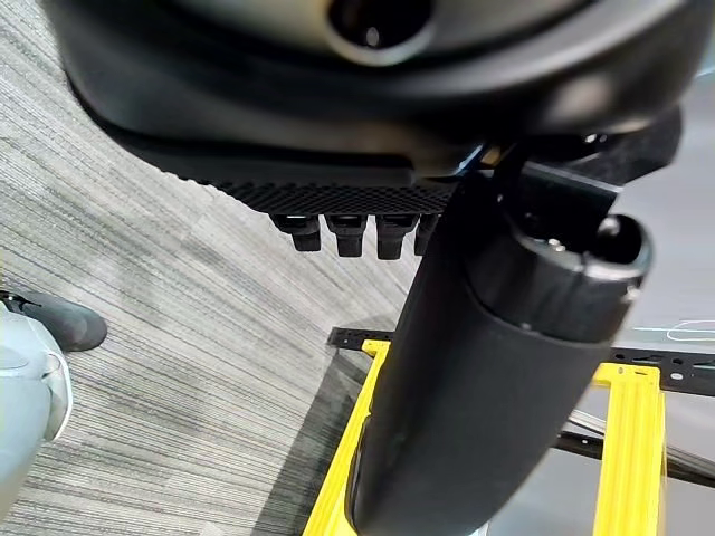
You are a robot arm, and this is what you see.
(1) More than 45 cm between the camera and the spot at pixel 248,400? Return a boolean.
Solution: true
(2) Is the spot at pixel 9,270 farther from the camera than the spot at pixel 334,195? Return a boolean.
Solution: true
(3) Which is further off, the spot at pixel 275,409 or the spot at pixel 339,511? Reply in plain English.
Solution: Between the spot at pixel 339,511 and the spot at pixel 275,409, the one that lies farther from the camera is the spot at pixel 275,409.
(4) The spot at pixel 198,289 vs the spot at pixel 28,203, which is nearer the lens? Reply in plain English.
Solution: Of the spot at pixel 198,289 and the spot at pixel 28,203, the camera is closer to the spot at pixel 28,203.
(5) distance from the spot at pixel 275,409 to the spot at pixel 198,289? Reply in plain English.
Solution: The segment joining the spot at pixel 275,409 and the spot at pixel 198,289 has a length of 29.9 cm.
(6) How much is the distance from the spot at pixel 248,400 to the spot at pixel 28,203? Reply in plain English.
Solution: The spot at pixel 28,203 lies at a distance from the spot at pixel 248,400 of about 46.6 cm.
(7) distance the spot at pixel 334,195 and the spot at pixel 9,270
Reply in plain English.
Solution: From the spot at pixel 334,195 to the spot at pixel 9,270 it is 59.7 cm.
